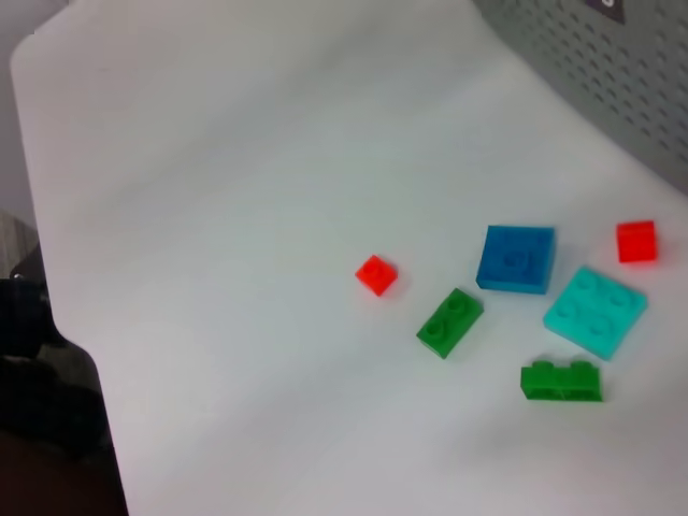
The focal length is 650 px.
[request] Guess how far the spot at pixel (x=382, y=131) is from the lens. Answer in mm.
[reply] 401 mm.
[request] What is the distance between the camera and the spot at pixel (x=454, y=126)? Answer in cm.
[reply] About 37.9 cm from the camera.
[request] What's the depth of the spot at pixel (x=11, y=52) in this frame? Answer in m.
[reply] Approximately 0.690 m.
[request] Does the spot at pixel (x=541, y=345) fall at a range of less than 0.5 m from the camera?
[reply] Yes.
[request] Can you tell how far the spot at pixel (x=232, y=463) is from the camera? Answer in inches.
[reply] I'd say 13.2 in.
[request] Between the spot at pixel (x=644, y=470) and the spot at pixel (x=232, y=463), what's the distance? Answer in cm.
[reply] Straight line: 19.2 cm.
